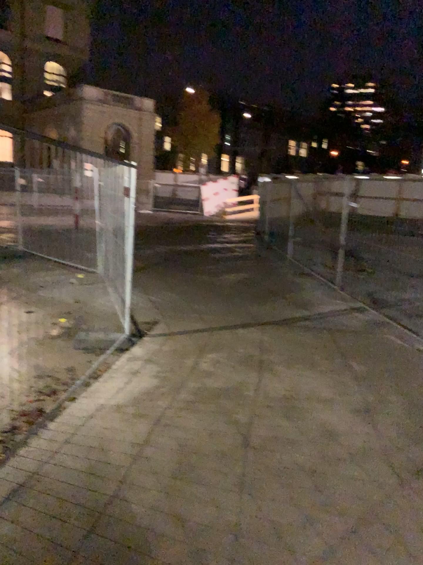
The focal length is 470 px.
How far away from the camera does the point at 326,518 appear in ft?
7.14

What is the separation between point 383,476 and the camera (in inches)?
101

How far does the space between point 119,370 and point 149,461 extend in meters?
1.46

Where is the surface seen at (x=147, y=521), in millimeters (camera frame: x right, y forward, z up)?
(-275, 2047, -1064)

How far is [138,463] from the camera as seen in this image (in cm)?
249

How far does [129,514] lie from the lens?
2074 millimetres

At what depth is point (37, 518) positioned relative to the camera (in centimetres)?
199

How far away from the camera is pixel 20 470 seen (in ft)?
7.69

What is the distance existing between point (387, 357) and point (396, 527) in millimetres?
2855

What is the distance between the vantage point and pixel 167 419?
305 cm

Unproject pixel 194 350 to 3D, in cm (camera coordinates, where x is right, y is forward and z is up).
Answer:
(-16, 461, -73)

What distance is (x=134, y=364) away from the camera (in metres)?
4.09

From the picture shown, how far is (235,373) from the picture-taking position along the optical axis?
4051 millimetres

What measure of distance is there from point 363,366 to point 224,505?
2.66m

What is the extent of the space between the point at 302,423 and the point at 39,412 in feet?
5.69

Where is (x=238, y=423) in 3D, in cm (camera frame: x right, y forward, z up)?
(18, 306, -96)
